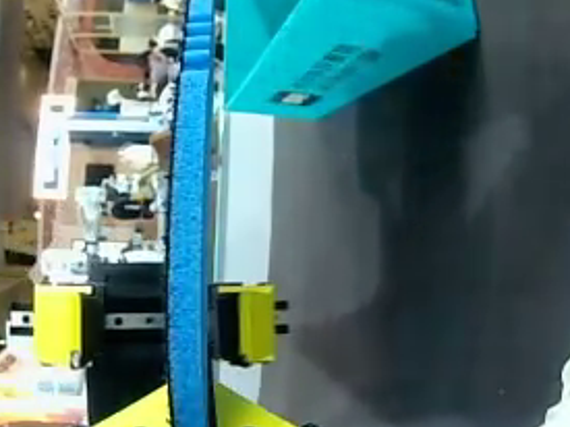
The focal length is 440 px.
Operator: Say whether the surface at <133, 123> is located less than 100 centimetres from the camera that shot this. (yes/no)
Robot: No.
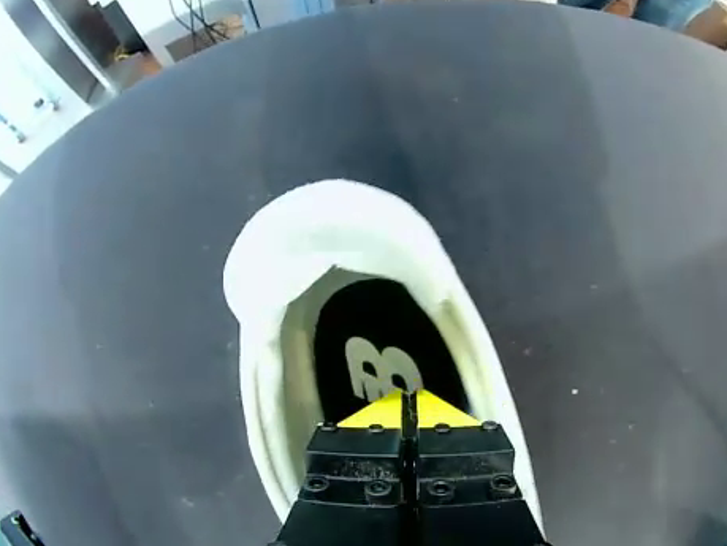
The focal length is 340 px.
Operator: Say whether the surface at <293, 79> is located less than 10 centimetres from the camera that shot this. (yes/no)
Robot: No.
